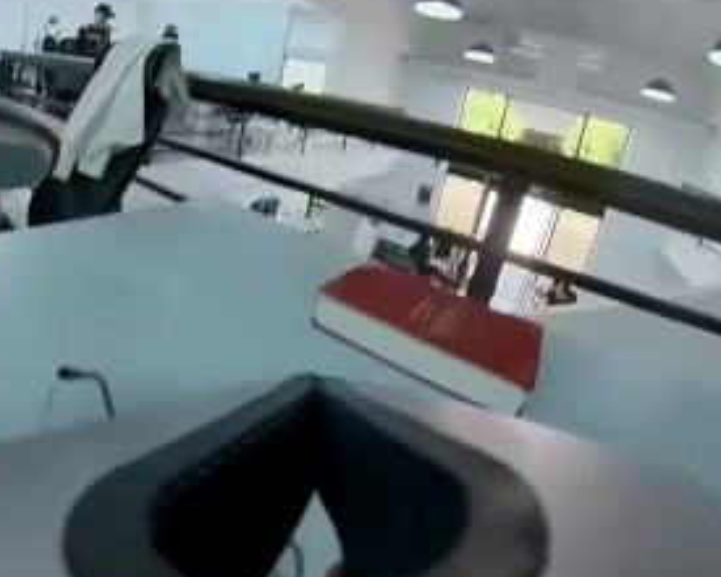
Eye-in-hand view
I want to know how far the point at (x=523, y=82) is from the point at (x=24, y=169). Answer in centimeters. My estimate is 697.8 cm.
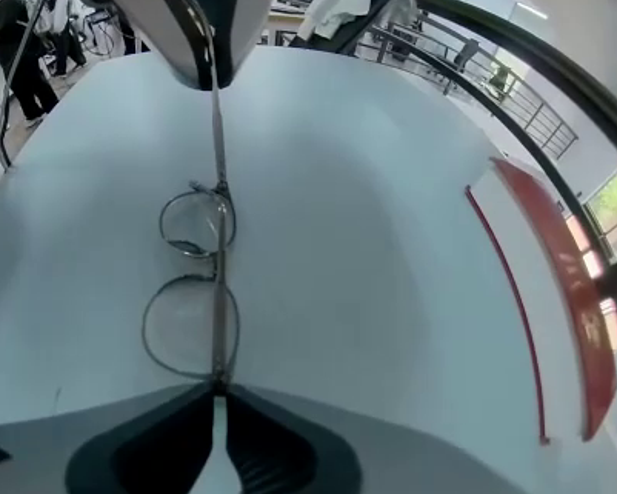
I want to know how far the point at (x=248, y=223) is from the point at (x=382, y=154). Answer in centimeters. My estimate is 18.7 cm.
